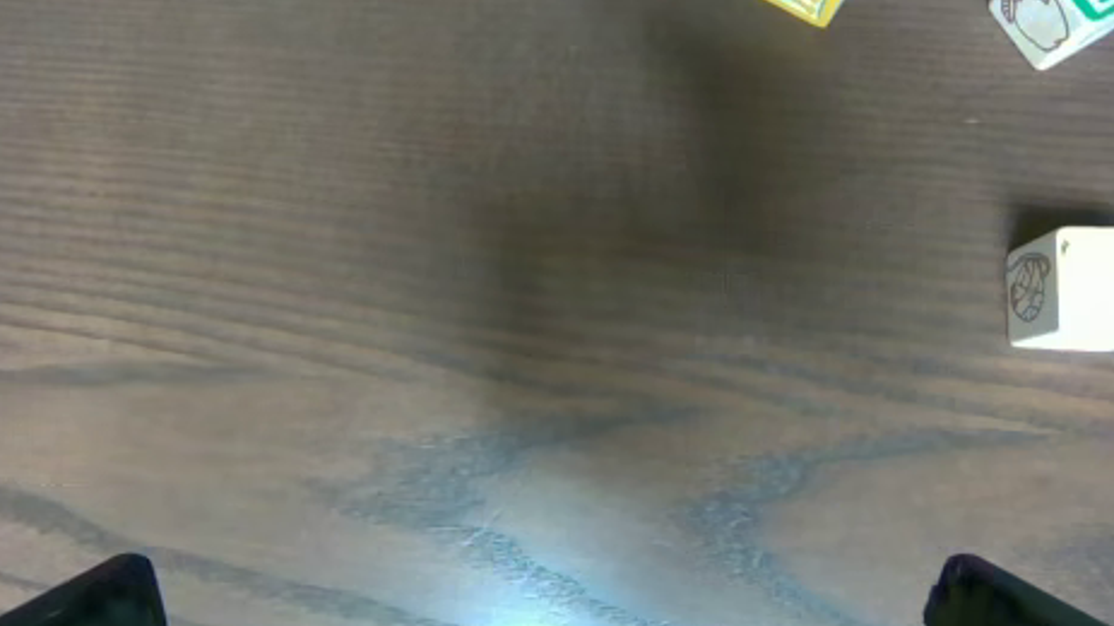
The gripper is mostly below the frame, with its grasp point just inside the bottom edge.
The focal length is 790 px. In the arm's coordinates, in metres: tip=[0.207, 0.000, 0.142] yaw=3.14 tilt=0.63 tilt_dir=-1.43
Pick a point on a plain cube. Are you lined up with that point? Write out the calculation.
Plain cube: at (1091, 275)
Where the gripper would land if lowered vertically: (582, 515)
Error right in the image ≈ 0.138 m
Error up in the image ≈ 0.067 m
Image right, in the arm's axes = (cos(yaw), sin(yaw)) = (cos(3.14), sin(3.14)) = (-1.000, 0.002)
Image up, in the arm's axes = (-sin(yaw), cos(yaw)) = (-0.002, -1.000)
Move = error right × image right + error up × image up = 0.138 × (-1.000, 0.002) + 0.067 × (-0.002, -1.000) = (-0.138, -0.067) m
Target = tip + move = (0.207, 0.000) + (-0.138, -0.067) = (0.069, -0.067) m
Distance to move = √((-0.138)² + (-0.067)²) = 0.153 m
Lined up (within 0.02 m)? 0.153 ≥ 0.02, so no
